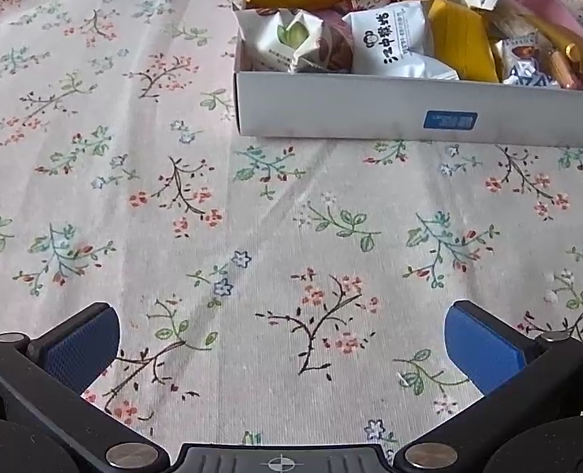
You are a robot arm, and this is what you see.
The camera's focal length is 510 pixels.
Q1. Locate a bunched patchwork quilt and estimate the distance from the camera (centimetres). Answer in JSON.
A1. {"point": null, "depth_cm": null}

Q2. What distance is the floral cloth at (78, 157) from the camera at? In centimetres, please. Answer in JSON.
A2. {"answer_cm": 29.7}

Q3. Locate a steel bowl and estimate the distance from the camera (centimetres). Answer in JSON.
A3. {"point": null, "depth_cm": null}

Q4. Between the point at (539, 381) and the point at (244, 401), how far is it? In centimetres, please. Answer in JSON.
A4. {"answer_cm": 15.4}

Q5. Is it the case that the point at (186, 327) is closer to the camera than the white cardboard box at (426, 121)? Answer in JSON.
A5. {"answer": true}

